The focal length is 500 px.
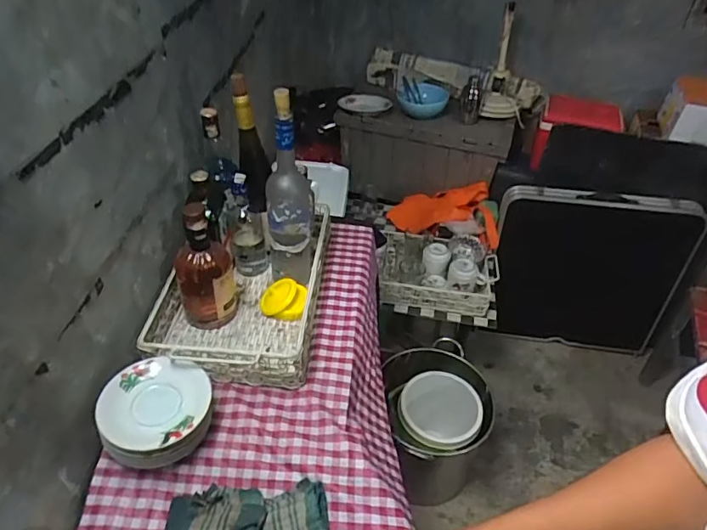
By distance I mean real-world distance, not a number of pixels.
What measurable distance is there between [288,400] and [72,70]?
1.751ft

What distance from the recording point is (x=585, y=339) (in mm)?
1919

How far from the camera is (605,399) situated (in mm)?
1783

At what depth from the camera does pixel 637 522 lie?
1.279 ft

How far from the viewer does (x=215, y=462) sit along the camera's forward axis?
28.06 inches

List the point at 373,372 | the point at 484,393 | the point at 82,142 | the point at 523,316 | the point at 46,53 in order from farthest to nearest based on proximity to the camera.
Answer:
the point at 523,316 > the point at 484,393 > the point at 373,372 > the point at 82,142 > the point at 46,53

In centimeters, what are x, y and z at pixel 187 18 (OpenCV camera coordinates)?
(-29.0, -43.1, 86.8)

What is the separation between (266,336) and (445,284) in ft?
2.328

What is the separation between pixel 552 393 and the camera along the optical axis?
1.785 metres

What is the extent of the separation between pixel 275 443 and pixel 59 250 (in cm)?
39.2

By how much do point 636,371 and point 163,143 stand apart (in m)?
1.800

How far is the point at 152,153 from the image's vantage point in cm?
80.5

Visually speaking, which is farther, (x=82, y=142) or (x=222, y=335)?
(x=222, y=335)

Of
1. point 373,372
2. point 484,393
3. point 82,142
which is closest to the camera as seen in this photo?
point 82,142

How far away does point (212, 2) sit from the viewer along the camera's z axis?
100.9 cm

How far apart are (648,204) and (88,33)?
1.596 meters

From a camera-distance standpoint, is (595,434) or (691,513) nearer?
(691,513)

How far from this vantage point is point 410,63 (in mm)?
1649

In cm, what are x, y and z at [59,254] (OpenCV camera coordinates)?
(-35.2, -1.3, 59.6)

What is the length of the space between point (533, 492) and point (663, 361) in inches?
28.03

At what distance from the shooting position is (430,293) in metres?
1.405

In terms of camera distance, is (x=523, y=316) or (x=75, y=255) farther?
(x=523, y=316)

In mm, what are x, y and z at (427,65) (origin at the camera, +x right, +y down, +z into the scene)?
(250, -678, 1694)
